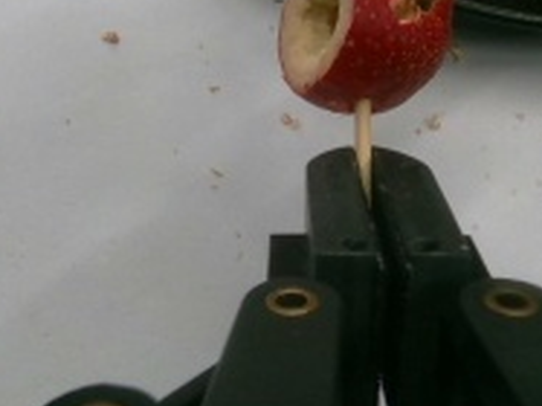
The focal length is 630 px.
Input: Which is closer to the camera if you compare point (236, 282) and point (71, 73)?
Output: Point (236, 282) is nearer.
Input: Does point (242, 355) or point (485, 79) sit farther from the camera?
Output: That would be point (485, 79).
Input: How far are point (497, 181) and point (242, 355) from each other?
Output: 11.4cm or so.
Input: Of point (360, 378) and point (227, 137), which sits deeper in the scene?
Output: Point (227, 137) lies farther out.
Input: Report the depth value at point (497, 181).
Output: I'd estimate 15.8cm.
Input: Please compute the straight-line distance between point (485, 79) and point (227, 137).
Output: Best guess: 7.7cm.
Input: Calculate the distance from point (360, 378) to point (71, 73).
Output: Best guess: 11.7cm.
